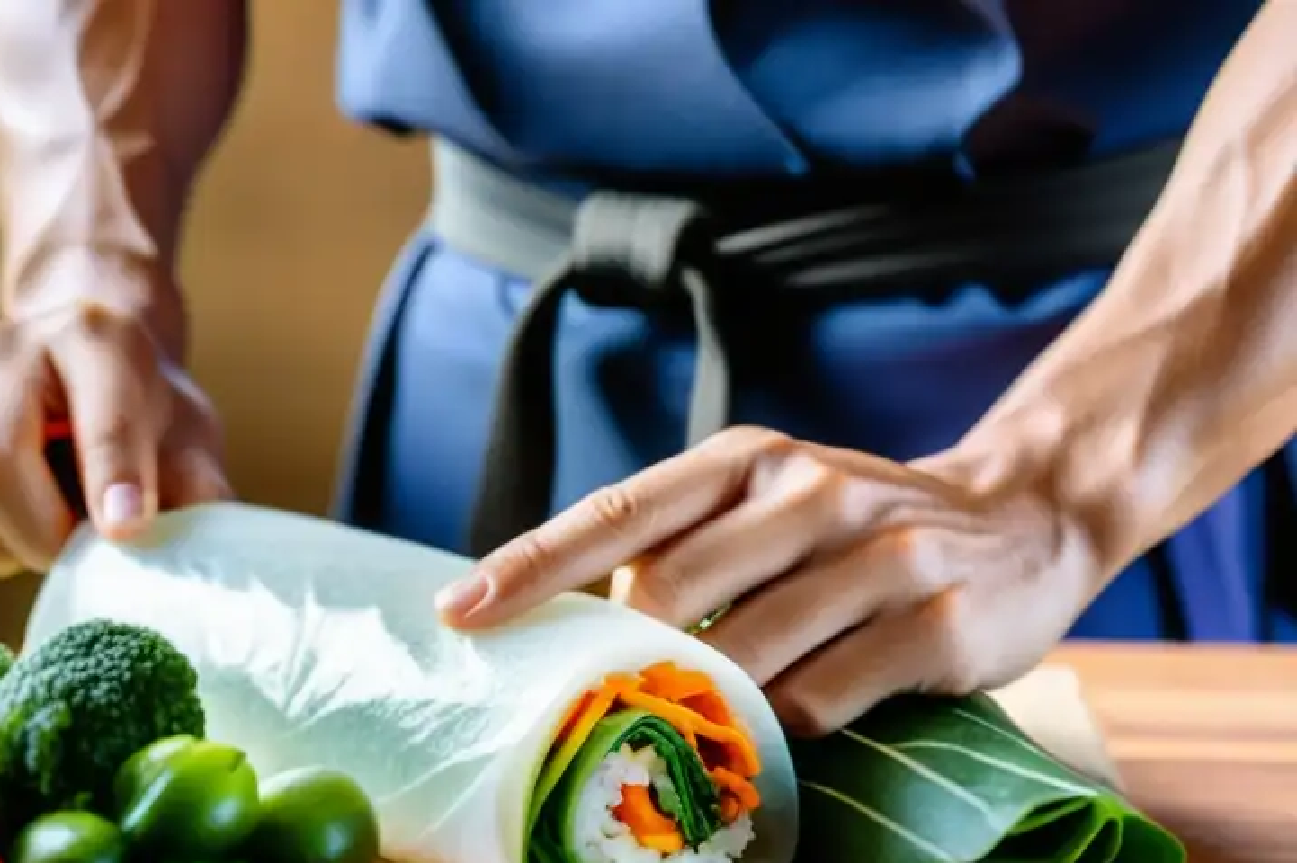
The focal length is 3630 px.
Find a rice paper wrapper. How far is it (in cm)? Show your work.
Position in the image: (402, 691)
Edges: (65, 547), (788, 856)
Apparent span = sqrt((788 - 65)**2 + (856 - 547)**2) = 786 px
True span ~ 20.1 cm
Depth = focal length * true span / apparent span = 3630 * 20.1 / 786 = 92.8 cm
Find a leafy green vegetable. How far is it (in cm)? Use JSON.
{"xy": [970, 833], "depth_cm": 85.0}
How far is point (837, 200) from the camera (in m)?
1.066
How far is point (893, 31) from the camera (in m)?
1.021
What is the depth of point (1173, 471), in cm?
94.2
